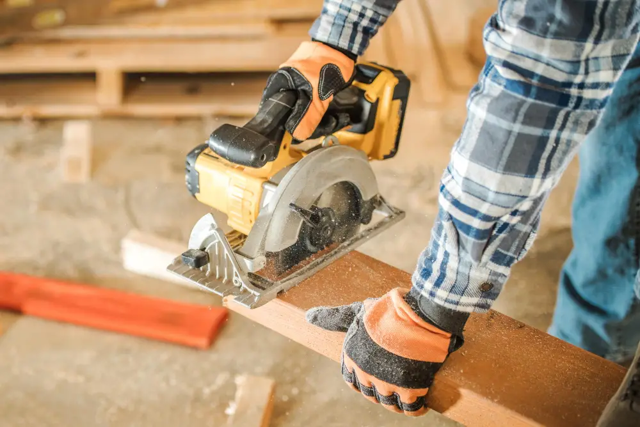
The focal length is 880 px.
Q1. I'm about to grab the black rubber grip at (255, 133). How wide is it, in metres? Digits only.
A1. 0.052

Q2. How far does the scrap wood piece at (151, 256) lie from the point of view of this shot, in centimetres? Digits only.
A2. 143.2

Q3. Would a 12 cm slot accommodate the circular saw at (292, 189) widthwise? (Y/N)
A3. N.

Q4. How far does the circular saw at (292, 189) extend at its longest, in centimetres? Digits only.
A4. 35.9

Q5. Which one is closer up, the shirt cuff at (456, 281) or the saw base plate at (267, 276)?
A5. shirt cuff

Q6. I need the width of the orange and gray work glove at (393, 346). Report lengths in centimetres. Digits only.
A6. 11.8

